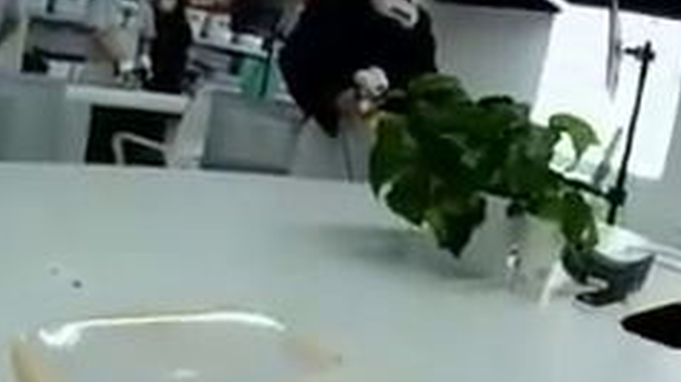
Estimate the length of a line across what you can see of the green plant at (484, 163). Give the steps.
Physical size ≈ 26.0 cm
Edge pixels: (371, 167), (549, 162)
Size in pixels = √((549 − 371)² + (167 − 162)²) = 178 px
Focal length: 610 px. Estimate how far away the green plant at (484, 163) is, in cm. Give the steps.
Depth = focal length × physical size ÷ size in pixels = 610 × 26.0 ÷ 178 = 89.1 cm
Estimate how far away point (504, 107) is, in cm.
87.6
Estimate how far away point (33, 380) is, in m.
0.267
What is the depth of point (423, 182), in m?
0.914
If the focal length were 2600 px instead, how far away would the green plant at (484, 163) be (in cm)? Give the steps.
Depth = focal length × physical size ÷ size in pixels = 2600 × 26.0 ÷ 178 = 379.8 cm
